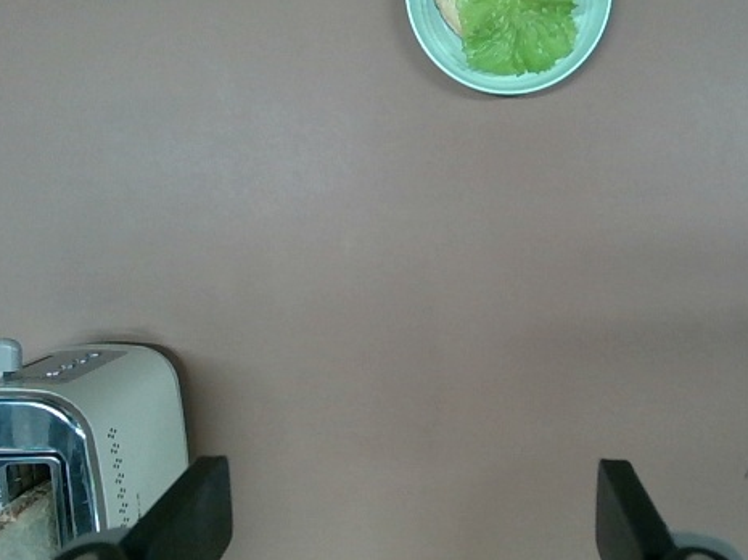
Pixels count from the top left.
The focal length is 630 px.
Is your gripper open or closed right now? My gripper is open, with its two fingers set wide apart.
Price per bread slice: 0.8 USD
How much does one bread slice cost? 0.8 USD
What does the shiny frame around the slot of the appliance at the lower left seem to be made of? It seems to be made of polished metal, like chrome.
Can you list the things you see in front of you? A toaster with bread, and a plate with lettuce and bread.
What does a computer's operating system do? It manages the computer's hardware and lets other programs run on it.
Robot, is the toaster at (69, 424) under 20 centimetres from your finger tips? Yes or no? no
